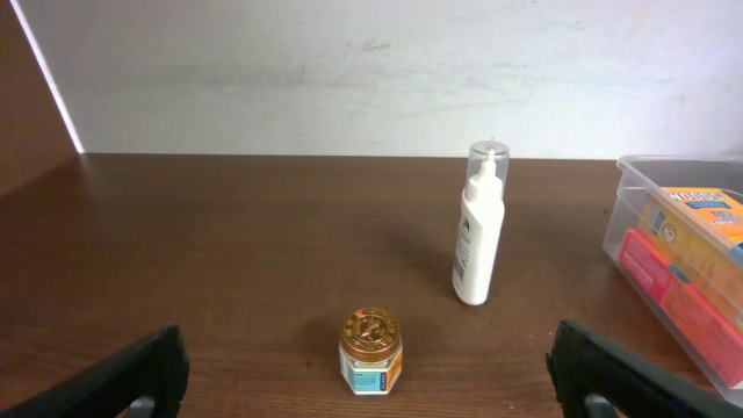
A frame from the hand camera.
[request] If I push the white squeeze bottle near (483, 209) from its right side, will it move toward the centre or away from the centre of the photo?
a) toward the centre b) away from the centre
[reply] a
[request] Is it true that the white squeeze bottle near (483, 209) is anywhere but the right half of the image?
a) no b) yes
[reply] a
